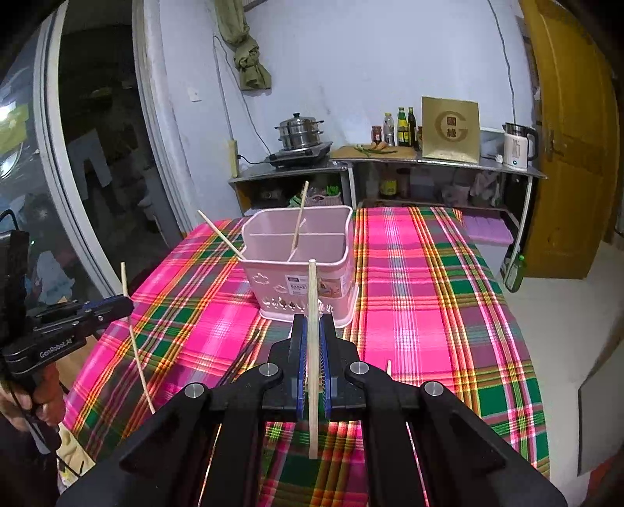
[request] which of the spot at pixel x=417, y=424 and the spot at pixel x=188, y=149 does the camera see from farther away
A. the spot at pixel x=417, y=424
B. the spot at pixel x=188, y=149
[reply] B
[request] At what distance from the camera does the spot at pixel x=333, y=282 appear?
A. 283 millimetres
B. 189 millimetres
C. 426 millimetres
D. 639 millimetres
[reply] A
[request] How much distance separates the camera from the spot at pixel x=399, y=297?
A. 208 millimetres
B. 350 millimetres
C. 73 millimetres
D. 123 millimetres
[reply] B
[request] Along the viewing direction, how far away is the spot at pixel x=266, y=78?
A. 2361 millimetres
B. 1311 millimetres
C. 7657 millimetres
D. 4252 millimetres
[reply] B
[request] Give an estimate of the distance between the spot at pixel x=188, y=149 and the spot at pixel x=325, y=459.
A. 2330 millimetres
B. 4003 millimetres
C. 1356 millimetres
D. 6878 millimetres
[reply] C
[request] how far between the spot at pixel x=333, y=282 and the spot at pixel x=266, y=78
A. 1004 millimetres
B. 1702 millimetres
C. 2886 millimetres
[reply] B
